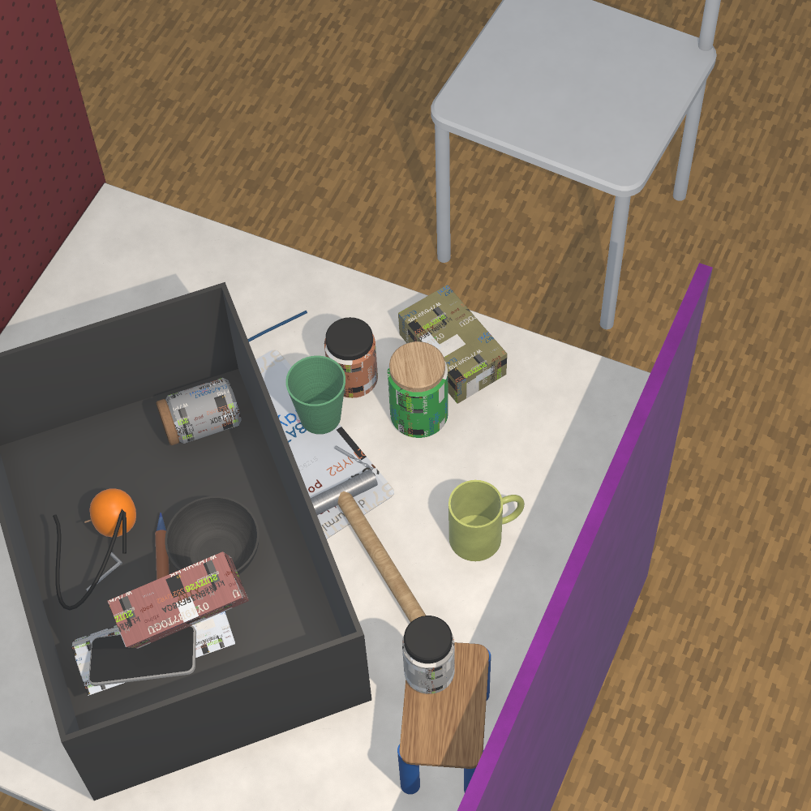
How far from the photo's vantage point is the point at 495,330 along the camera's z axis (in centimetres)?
266.9

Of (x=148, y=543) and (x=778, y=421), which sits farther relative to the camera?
(x=778, y=421)

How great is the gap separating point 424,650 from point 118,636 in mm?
448

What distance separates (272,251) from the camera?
2764 mm

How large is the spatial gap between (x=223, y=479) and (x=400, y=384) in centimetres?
31.2

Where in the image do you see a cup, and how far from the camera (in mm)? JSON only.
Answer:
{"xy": [317, 392], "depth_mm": 2589}

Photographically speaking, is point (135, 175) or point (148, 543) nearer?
point (148, 543)

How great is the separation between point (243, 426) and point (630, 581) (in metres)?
0.745

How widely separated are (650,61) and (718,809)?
1.411 m

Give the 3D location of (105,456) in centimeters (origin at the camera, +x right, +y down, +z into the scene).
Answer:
(-45.5, 7.7, 256.4)

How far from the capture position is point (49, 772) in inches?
90.71

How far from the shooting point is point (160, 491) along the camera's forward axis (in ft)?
8.297

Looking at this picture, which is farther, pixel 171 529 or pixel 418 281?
pixel 418 281

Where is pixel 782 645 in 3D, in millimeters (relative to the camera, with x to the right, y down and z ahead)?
(694, 442, 3110)

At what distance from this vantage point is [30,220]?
8.760 feet

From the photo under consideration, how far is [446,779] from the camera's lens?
2283 millimetres

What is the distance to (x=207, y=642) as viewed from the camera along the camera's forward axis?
232.8 cm

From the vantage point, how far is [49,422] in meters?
2.575
